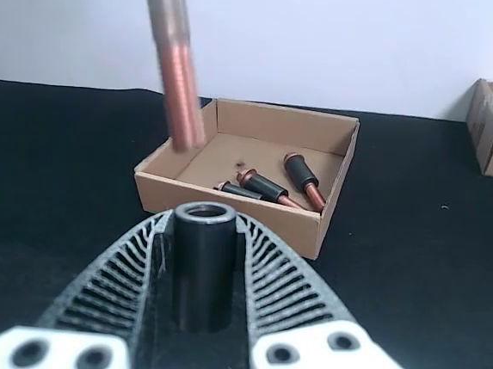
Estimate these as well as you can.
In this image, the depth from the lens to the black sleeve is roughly 0.12 metres.
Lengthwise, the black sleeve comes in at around 0.04 metres.
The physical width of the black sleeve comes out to 0.02 metres.
